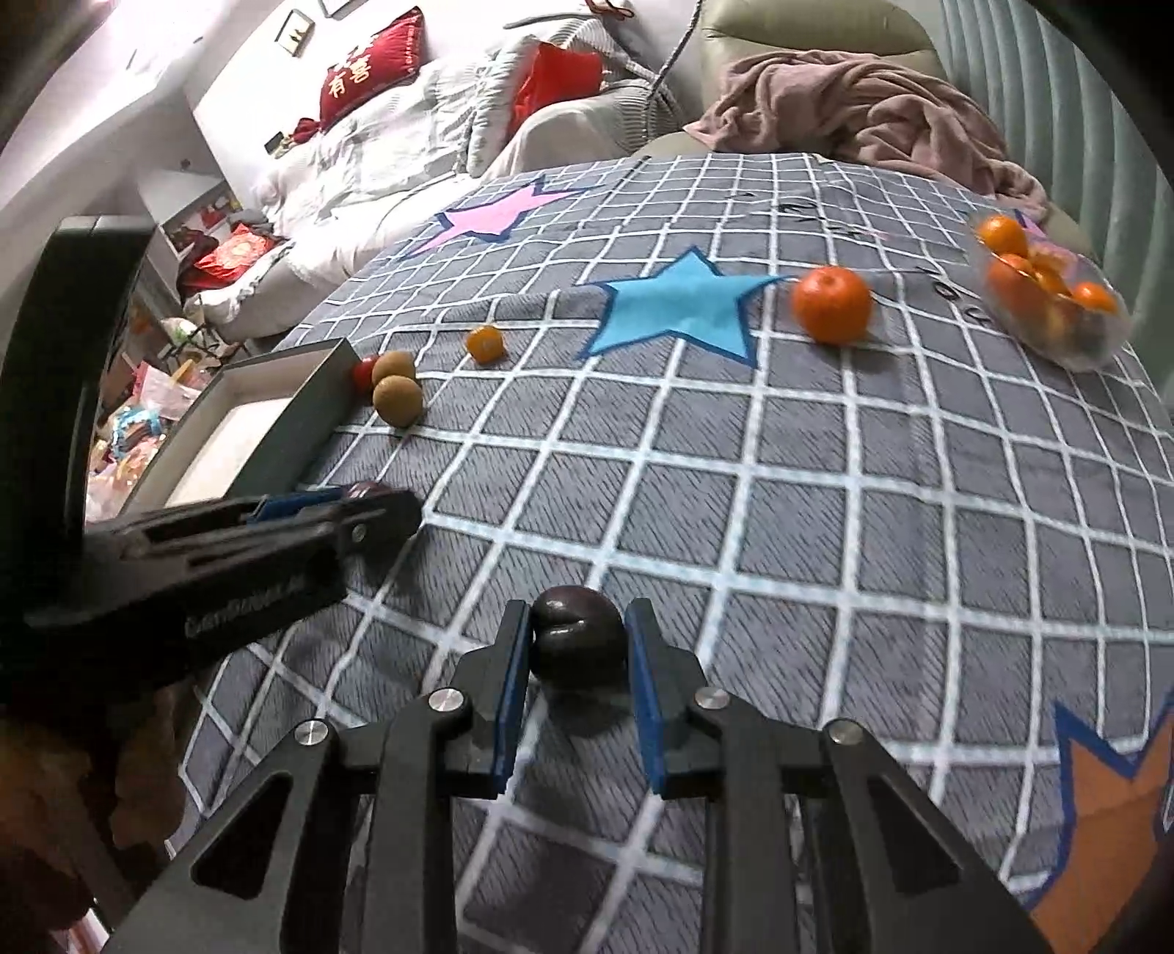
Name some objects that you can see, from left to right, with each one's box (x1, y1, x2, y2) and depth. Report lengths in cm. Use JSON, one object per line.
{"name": "gray open box", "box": [122, 340, 358, 514], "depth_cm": 27.9}
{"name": "red pillow", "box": [194, 224, 277, 284], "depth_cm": 172.3}
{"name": "small red fruit", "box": [351, 355, 379, 397], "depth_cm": 24.1}
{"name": "brown round fruit", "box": [371, 351, 416, 385], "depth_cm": 22.9}
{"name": "brown round fruit", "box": [373, 375, 423, 428], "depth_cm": 20.6}
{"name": "orange fruit", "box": [465, 325, 506, 365], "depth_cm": 22.8}
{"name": "orange fruit", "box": [791, 266, 872, 345], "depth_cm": 15.7}

